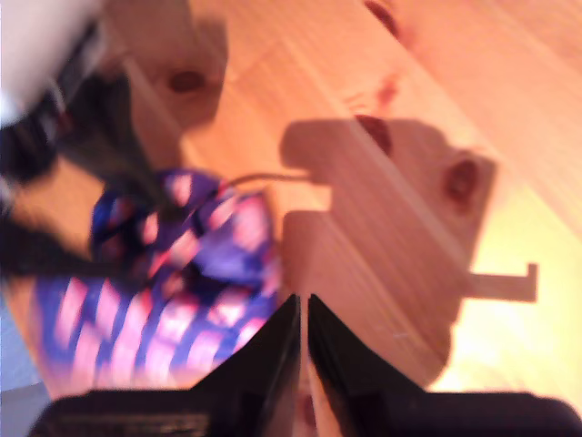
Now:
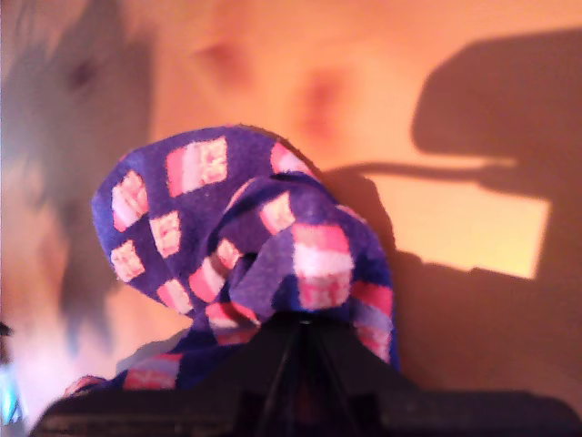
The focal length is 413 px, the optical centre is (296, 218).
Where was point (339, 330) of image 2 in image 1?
on the gripper
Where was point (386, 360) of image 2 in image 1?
on the gripper
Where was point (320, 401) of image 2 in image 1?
on the gripper
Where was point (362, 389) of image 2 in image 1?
on the gripper
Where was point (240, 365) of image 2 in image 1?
on the gripper
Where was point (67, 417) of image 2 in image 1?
on the gripper
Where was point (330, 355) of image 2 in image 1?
on the gripper
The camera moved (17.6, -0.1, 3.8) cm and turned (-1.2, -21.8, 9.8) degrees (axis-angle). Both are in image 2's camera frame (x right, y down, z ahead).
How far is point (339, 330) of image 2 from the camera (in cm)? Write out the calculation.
In image 1: it moves with the camera, so can't triangulate
Estimated depth ≈ 10.6 cm
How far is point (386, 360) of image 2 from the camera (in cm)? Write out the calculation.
In image 1: it moves with the camera, so can't triangulate
Estimated depth ≈ 10.3 cm
